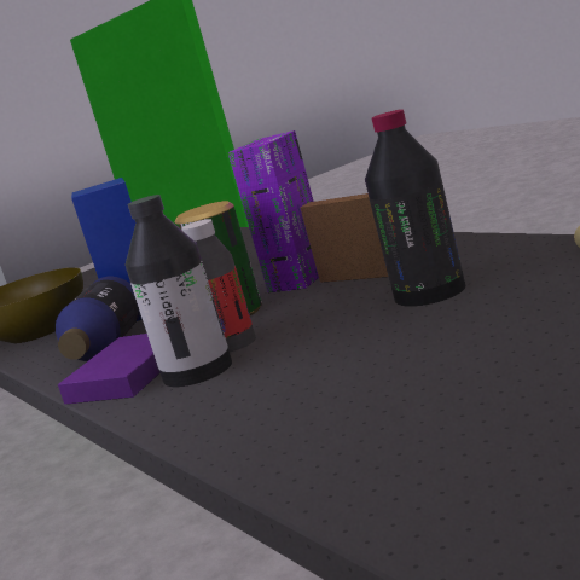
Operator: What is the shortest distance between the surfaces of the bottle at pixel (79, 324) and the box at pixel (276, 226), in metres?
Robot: 0.15
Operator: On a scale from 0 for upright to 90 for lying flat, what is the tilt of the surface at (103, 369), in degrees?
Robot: 90
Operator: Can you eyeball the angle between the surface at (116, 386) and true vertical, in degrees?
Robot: 0
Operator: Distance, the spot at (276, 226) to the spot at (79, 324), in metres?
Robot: 0.24
